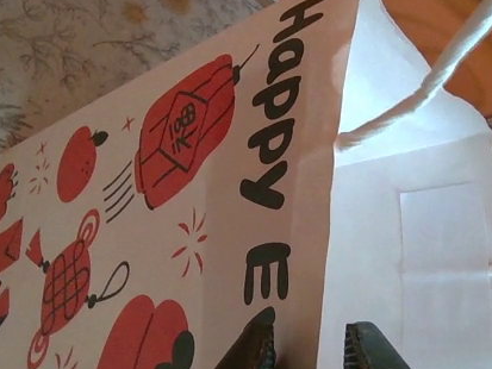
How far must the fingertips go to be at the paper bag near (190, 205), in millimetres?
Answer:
61
